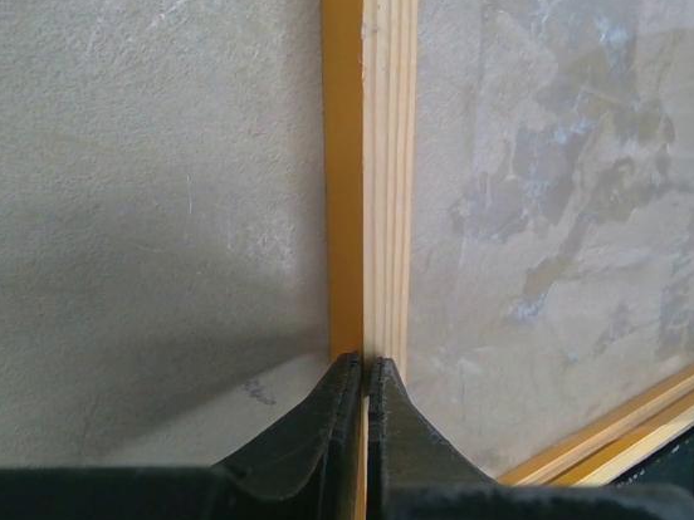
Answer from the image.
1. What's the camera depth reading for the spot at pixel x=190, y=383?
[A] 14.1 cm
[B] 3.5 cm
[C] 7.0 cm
A
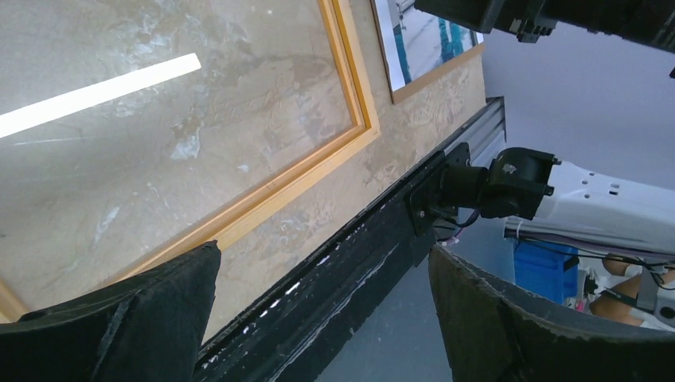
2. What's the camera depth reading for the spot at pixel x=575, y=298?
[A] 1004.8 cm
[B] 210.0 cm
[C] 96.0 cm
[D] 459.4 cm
C
